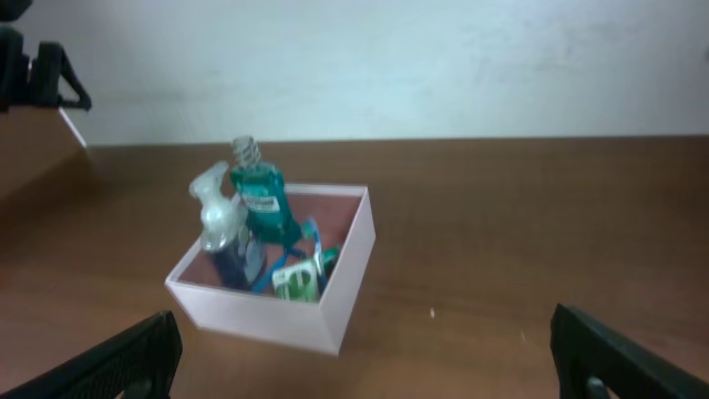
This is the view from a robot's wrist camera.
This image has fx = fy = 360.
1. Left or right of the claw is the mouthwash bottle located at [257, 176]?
Left
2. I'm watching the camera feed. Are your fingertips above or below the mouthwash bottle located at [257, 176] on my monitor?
Below
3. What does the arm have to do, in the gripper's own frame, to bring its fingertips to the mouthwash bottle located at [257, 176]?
Left: 12.6 cm / down: 9.9 cm / forward: 36.9 cm
